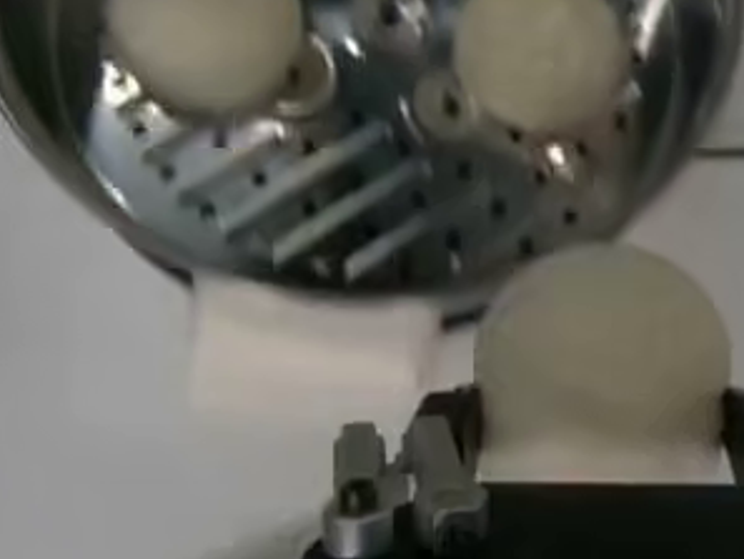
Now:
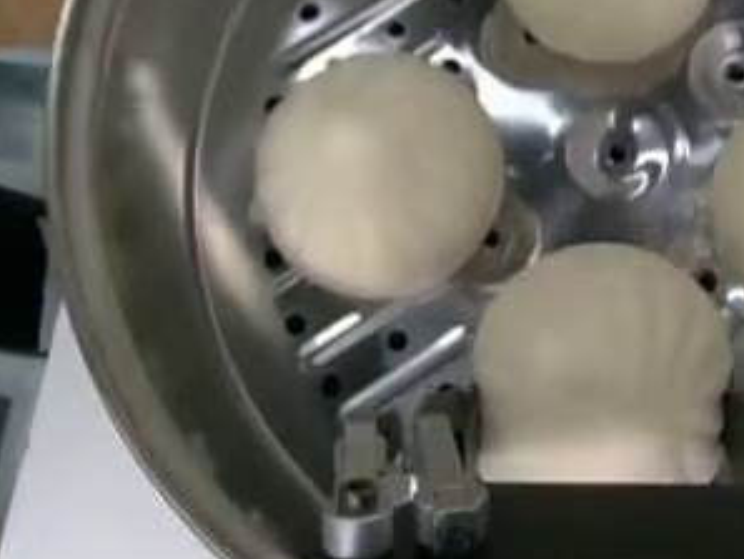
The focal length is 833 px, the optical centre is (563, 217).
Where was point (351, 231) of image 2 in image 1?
[189, 46]
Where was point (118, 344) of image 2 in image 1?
[18, 94]
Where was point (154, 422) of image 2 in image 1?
[48, 141]
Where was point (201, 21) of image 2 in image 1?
out of view
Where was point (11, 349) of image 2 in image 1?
out of view
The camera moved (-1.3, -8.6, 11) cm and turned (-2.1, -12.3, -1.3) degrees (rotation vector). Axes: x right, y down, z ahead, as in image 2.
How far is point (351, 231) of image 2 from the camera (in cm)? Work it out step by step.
Same point in image 1: (189, 46)
Lens distortion: small
Without the rotation = (189, 46) rotated by (2.1, 12.3, 1.3) degrees = (390, 21)
Parallax in y = 21 - 231 = -210 px
Pixels from centre = 21 - 217 = -196 px
Depth = (focal length × move down - pixels from centre × move ahead) / parallax = (833 × (-8.6) - (-196) × 11) / (-210) = (-7163.8 - (-2156)) / (-210) = -5007.8 / (-210) = 23.8 cm
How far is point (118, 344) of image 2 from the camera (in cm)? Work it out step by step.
Same point in image 1: (18, 94)
Lens distortion: small
Without the rotation = (18, 94) rotated by (2.1, 12.3, 1.3) degrees = (246, 68)
Parallax in y = 68 - 344 = -276 px
Pixels from centre = 68 - 217 = -149 px
Depth = (focal length × move down - pixels from centre × move ahead) / parallax = (833 × (-8.6) - (-149) × 11) / (-276) = (-7163.8 - (-1639)) / (-276) = -5524.8 / (-276) = 20.0 cm
